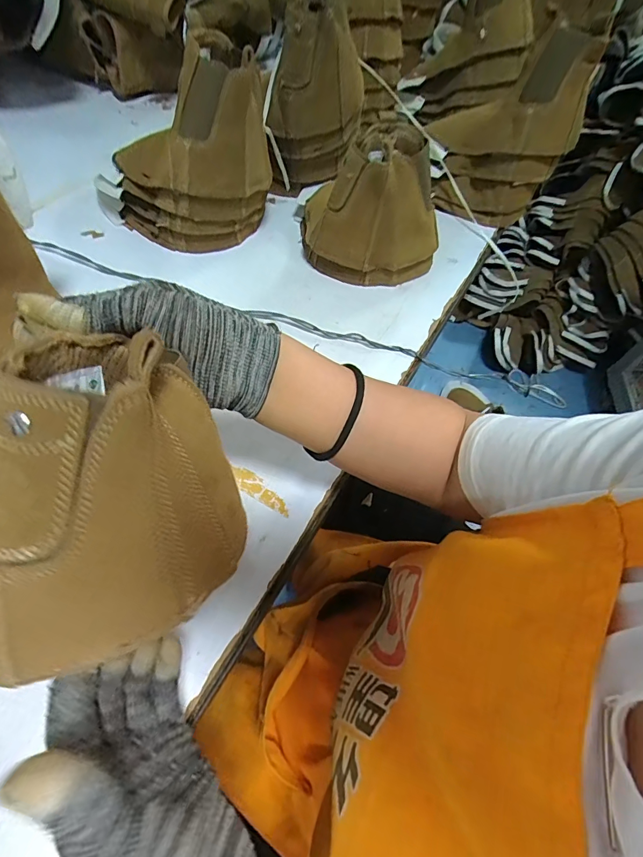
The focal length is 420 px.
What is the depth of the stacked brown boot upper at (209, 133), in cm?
51.9
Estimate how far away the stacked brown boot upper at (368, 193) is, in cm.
53.1
